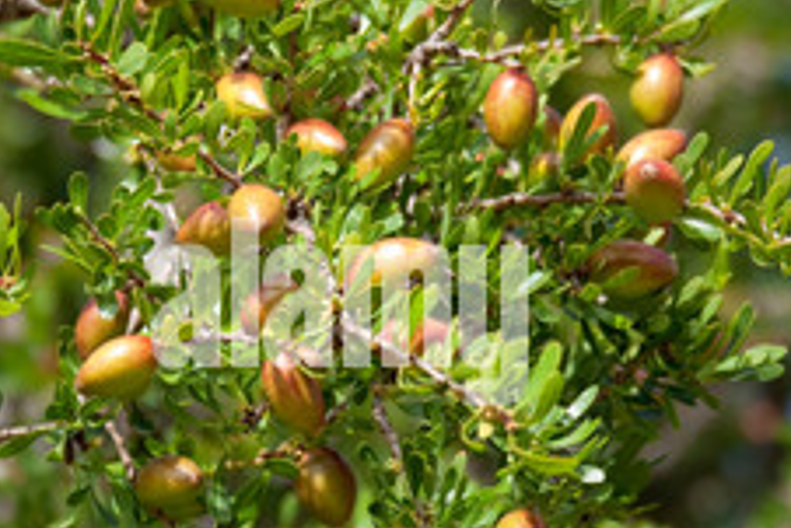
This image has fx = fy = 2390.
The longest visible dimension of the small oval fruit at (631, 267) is three centimetres.
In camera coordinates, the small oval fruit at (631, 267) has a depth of seventy-nine centimetres.
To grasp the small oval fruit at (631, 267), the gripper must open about two centimetres.
